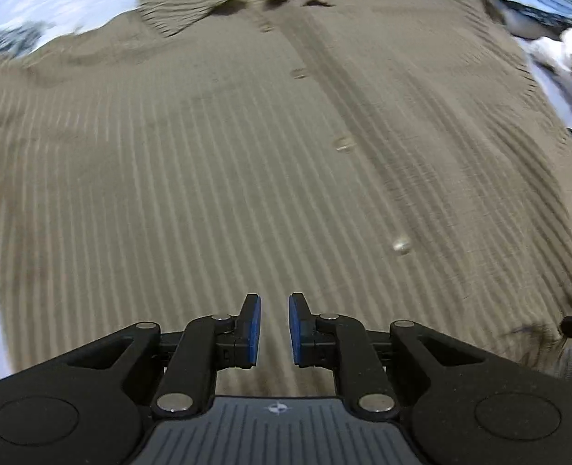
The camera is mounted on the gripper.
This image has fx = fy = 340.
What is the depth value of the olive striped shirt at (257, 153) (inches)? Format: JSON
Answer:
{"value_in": 10.7}
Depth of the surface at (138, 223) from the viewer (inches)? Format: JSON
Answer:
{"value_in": 9.3}
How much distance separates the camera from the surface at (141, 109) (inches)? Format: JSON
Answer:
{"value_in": 11.4}
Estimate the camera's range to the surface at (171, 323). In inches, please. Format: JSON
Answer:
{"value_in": 8.1}
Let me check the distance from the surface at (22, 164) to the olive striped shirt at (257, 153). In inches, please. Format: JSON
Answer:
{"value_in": 8.3}
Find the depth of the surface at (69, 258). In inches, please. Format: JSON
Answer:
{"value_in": 8.7}
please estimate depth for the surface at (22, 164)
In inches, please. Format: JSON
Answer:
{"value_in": 9.2}
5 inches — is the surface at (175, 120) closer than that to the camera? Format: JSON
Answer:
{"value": false}
